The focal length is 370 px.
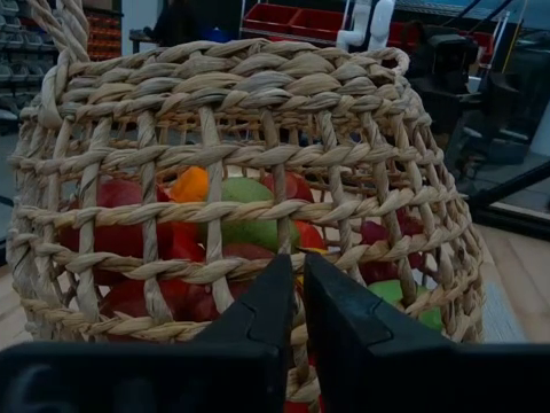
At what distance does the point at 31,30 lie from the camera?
3.462 m

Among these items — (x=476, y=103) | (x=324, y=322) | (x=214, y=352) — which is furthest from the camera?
(x=476, y=103)

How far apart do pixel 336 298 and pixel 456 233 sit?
0.465ft

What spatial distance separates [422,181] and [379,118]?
37mm

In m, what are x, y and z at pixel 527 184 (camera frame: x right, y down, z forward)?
(0.461, -0.041, 0.678)

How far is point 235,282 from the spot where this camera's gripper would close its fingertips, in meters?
0.065

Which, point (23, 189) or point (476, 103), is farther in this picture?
point (476, 103)

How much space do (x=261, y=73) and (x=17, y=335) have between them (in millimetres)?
313

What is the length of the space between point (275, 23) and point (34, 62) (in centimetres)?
258.5

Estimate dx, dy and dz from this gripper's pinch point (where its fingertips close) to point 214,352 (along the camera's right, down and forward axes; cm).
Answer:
(-1.4, -0.6, -7.5)

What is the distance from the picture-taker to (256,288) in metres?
0.080

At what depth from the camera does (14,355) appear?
3.4 centimetres

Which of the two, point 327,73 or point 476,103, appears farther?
point 476,103

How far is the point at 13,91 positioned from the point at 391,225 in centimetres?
440.8

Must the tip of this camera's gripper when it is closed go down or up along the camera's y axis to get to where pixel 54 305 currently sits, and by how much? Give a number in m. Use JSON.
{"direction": "down", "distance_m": 0.026}

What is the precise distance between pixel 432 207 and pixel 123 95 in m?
0.163

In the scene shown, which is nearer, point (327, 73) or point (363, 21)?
point (327, 73)

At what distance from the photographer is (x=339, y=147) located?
0.170 metres

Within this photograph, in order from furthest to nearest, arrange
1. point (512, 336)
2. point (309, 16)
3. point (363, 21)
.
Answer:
point (309, 16)
point (363, 21)
point (512, 336)

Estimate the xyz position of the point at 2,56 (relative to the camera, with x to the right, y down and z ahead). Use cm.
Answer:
(-251.7, -138.3, 336.4)

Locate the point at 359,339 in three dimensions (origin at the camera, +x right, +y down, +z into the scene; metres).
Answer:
(0.014, 0.023, 0.063)

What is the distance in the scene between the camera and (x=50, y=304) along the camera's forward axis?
0.547ft

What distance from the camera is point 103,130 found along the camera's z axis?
0.174 m

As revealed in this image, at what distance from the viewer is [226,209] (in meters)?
0.165

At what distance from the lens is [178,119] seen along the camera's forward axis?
0.179 meters

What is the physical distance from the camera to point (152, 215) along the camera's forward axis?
0.167m

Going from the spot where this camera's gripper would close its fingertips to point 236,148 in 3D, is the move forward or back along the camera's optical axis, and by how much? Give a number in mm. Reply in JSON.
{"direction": "forward", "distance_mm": 56}
